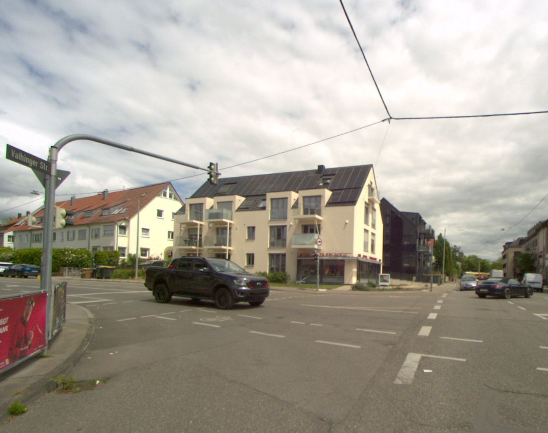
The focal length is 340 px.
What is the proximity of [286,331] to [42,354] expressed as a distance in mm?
4659

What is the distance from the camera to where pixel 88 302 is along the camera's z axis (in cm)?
1502

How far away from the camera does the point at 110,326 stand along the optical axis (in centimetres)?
971

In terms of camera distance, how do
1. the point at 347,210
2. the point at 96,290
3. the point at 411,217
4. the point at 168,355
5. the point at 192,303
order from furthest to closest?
1. the point at 411,217
2. the point at 347,210
3. the point at 96,290
4. the point at 192,303
5. the point at 168,355

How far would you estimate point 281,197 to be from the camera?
115 ft

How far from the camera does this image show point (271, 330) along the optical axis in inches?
342

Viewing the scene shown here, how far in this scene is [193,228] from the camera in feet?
133

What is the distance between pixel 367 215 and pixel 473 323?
26.6 metres

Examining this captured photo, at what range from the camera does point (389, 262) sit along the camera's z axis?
4503 cm

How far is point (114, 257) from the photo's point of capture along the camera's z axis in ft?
159

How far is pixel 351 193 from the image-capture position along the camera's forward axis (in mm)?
32385

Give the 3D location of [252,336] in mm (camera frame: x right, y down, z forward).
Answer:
(-472, 2825, 8001)

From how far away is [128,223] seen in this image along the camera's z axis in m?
51.4

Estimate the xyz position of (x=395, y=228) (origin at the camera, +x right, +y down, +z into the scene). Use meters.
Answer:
(17.01, 1.44, 45.42)

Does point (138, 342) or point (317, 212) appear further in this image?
point (317, 212)

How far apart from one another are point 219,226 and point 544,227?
51.6 m

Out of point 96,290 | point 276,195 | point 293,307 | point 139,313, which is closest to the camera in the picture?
point 139,313

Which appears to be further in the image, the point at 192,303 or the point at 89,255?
the point at 89,255

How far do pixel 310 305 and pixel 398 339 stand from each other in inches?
295

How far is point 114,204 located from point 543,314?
187ft

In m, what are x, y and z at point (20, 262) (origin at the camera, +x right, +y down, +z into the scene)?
(-30.40, 6.20, 49.67)

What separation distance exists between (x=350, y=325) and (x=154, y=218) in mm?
48255

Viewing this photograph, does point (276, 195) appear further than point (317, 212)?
Yes
